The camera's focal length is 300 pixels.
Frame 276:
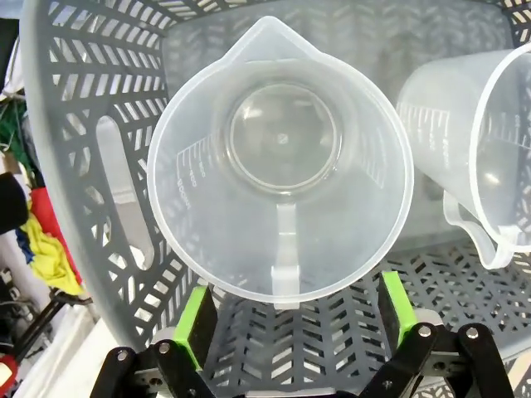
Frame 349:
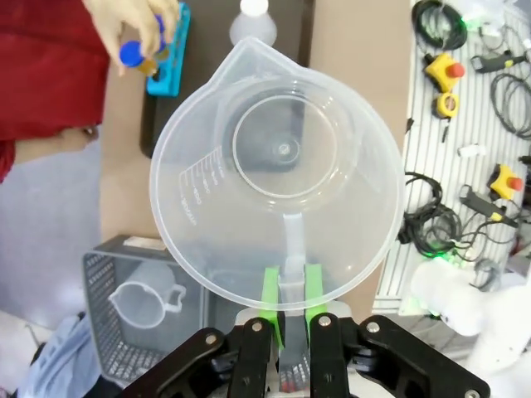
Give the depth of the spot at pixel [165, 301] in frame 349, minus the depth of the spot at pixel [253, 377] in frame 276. 0.338 m
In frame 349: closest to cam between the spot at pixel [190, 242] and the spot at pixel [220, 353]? The spot at pixel [220, 353]
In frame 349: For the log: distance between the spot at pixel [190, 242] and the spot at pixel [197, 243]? 0.004 m
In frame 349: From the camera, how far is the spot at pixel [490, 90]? 0.667 m
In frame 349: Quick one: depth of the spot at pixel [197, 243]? 0.127 m
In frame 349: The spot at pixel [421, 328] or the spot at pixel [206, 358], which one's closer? The spot at pixel [206, 358]
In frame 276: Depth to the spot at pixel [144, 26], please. 0.155 m
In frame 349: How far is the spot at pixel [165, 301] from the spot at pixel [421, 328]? 1.743 m
